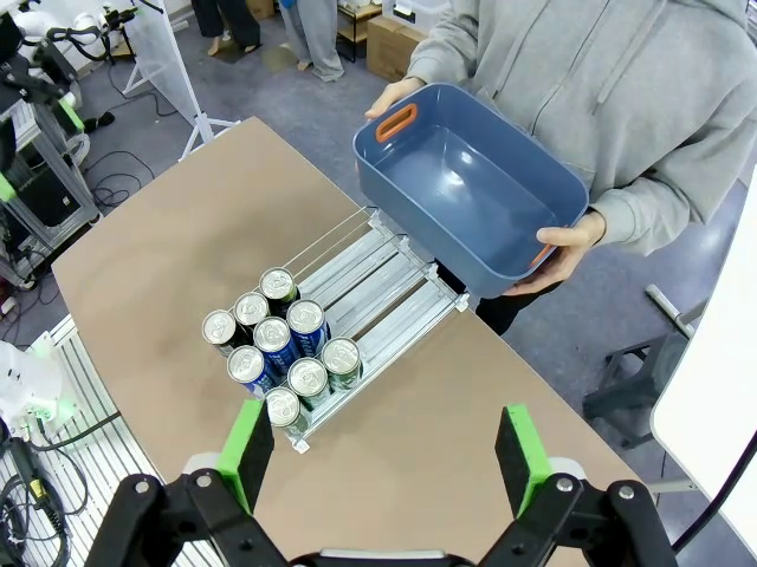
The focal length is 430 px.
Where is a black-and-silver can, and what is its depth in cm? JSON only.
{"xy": [309, 378], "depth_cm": 54.4}
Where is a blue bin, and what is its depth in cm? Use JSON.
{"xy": [471, 188], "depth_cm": 59.9}
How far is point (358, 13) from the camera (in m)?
1.996
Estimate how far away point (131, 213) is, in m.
0.811
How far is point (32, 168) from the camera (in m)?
1.653
